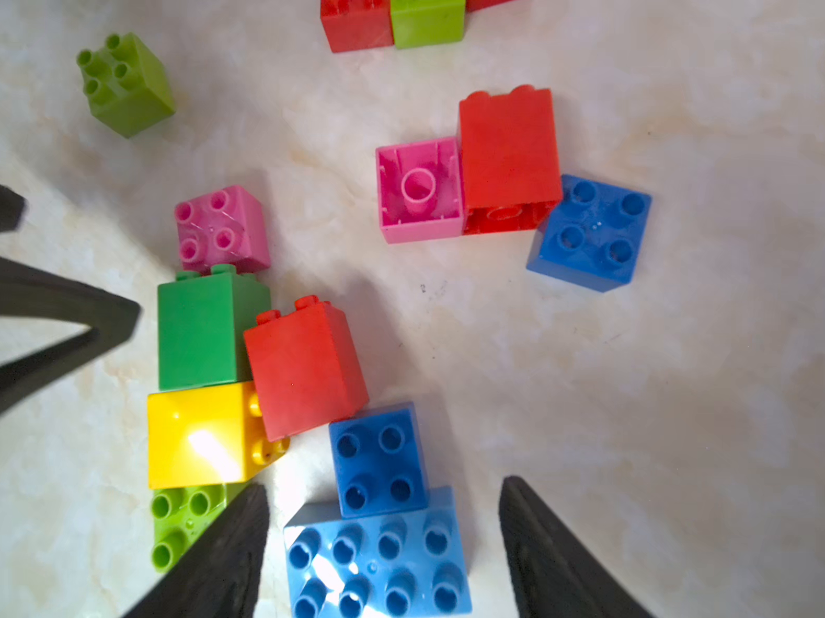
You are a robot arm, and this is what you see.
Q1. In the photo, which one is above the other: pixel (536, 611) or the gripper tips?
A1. The gripper tips

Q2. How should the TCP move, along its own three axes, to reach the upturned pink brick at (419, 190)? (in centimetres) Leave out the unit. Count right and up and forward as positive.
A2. 1.4, 6.1, 8.7

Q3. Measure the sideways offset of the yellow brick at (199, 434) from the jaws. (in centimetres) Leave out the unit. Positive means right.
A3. -6.9

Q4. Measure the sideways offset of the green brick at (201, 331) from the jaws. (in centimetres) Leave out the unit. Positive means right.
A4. -7.1

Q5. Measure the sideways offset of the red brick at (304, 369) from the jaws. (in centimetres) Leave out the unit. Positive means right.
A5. -3.0

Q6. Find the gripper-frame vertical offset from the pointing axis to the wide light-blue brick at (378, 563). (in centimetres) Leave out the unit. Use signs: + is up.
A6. -4.8

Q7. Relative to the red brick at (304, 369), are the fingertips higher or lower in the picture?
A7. Lower

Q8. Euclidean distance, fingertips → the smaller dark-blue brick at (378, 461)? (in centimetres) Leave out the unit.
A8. 3.6

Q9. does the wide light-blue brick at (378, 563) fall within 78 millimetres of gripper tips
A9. Yep

